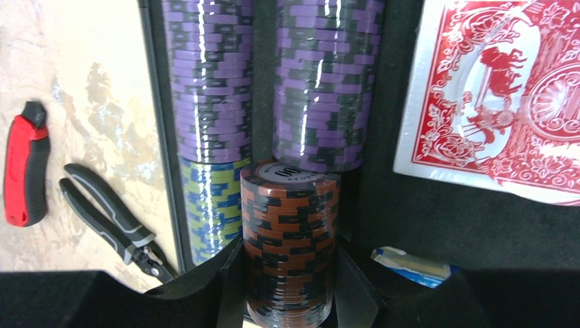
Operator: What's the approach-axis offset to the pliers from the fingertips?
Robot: 0.080m in the pointing direction.
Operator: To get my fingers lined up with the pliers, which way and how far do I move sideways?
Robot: Roughly 0.154m left.
